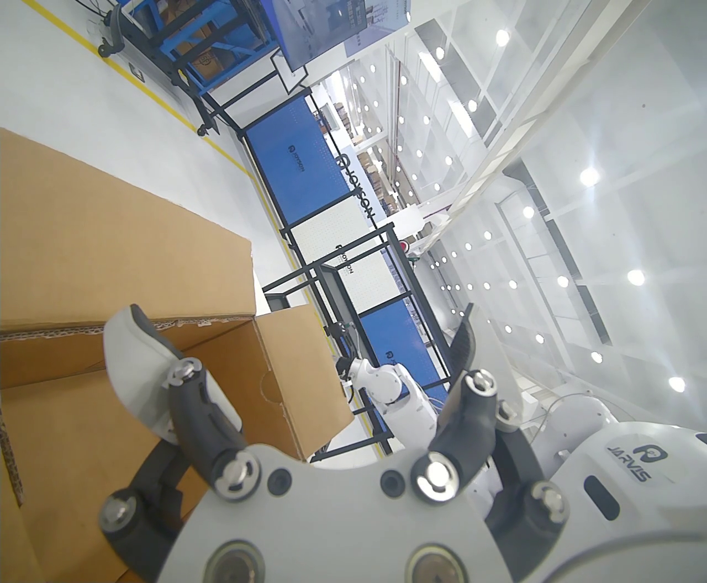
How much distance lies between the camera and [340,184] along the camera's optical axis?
3.131 meters

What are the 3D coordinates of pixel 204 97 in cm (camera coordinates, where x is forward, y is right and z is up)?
(263.8, -139.1, 207.5)

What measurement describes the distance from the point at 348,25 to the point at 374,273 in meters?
2.399

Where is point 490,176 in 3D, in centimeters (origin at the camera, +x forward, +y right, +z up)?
(478.5, 282.1, 221.5)

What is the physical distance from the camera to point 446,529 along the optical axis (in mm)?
50

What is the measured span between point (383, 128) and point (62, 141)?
566.9 centimetres

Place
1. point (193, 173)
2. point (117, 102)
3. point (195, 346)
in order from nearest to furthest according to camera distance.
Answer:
point (195, 346), point (117, 102), point (193, 173)

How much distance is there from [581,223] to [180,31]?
18.548 ft

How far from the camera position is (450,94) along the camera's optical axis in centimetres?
428.3

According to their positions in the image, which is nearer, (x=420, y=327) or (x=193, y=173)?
(x=193, y=173)

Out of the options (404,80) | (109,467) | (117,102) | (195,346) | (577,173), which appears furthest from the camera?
(404,80)

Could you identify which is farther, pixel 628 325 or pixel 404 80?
pixel 404 80

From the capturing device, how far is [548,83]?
316.5 cm

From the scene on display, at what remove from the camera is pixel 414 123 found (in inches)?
202.57

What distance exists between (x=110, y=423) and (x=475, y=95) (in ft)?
18.528

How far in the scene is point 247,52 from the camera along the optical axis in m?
2.360

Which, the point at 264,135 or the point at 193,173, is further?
the point at 264,135

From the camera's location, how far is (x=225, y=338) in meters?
0.416

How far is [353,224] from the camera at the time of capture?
122.76 inches

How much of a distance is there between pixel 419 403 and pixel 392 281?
2632mm

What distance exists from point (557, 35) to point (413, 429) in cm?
482.5

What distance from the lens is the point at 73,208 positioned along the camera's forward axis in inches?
6.78

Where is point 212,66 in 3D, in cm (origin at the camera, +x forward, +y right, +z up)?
(247.1, -123.8, 227.5)
